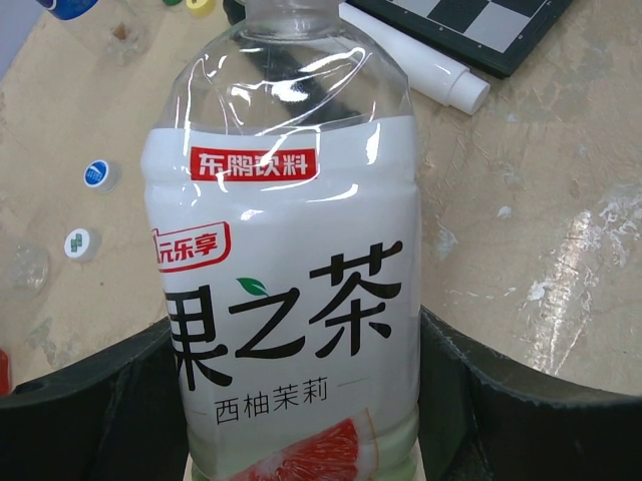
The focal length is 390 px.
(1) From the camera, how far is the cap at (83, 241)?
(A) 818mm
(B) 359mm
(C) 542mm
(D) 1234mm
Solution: (B) 359mm
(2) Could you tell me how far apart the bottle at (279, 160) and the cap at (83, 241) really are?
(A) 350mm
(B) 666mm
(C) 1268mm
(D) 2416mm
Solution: (A) 350mm
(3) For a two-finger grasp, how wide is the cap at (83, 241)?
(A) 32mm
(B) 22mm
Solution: (A) 32mm
